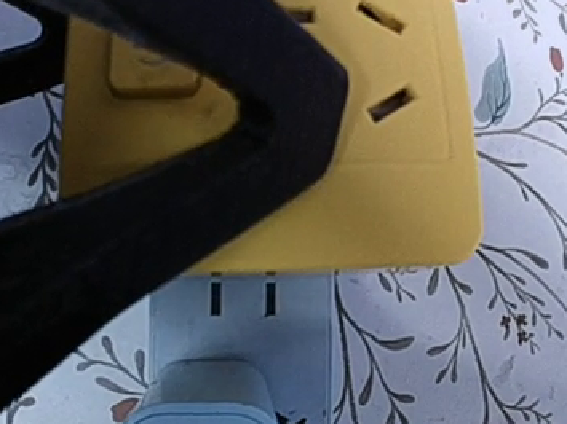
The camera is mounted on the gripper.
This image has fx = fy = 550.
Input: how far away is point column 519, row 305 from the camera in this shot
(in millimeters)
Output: approximately 163 millimeters
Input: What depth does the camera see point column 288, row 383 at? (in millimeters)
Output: approximately 124 millimeters
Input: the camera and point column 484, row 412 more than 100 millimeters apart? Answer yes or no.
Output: yes
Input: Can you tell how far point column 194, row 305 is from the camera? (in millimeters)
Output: approximately 123 millimeters
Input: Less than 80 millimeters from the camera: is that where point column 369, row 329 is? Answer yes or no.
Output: no
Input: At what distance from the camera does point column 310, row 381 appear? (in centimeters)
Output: approximately 12.5 centimeters
